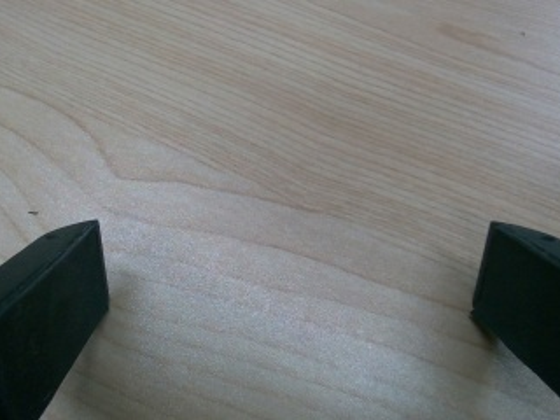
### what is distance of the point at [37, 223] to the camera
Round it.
4 inches

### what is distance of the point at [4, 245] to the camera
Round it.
4 inches

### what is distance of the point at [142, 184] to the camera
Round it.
4 inches

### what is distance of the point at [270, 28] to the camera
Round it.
6 inches

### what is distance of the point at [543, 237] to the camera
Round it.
3 inches

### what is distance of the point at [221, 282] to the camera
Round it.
4 inches

